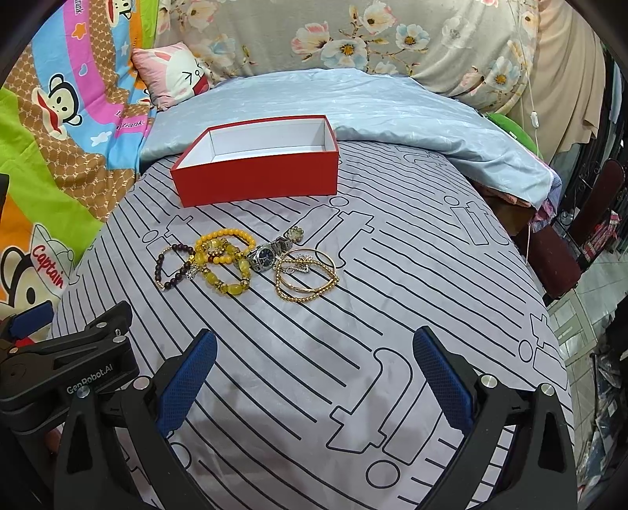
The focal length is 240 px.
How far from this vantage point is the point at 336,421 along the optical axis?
0.504 ft

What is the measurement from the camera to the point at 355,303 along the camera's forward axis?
22.2 cm

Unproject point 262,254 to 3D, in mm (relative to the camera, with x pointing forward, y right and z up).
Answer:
(244, -54, 10)

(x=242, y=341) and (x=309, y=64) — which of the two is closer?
(x=242, y=341)

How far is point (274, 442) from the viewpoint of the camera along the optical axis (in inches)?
5.59

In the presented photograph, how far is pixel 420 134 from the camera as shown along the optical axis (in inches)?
17.40

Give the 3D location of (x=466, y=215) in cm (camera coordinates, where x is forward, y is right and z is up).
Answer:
(30.0, 21.9, 7.1)

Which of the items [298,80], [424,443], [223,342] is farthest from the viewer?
[298,80]

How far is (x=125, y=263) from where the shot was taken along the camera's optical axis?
0.823 ft

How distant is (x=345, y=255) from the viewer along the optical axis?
25.8cm

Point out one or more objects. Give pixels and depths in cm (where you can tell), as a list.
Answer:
- pale blue quilt (353,105): 55.8 cm
- dark bead bracelet (169,268)
- silver watch (267,254): 24.8 cm
- dark chair (568,255)
- pink pillow (172,74)

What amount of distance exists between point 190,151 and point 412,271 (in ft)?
1.21

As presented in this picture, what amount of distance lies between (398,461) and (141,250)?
365mm

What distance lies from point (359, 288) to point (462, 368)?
16.1 centimetres

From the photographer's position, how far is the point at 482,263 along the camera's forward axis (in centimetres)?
24.6

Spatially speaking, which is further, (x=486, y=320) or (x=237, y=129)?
(x=237, y=129)

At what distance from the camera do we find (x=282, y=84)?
787mm

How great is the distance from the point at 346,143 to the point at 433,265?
0.32m
